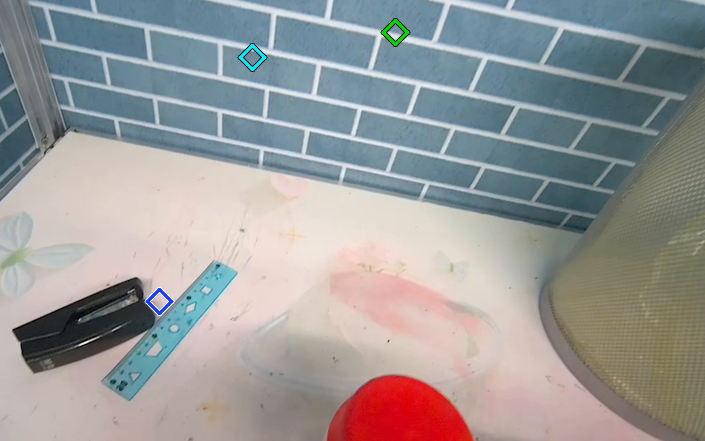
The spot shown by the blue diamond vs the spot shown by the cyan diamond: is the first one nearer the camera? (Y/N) Y
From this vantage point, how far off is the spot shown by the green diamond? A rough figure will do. 48 cm
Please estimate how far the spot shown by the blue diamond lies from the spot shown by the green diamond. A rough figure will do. 38 cm
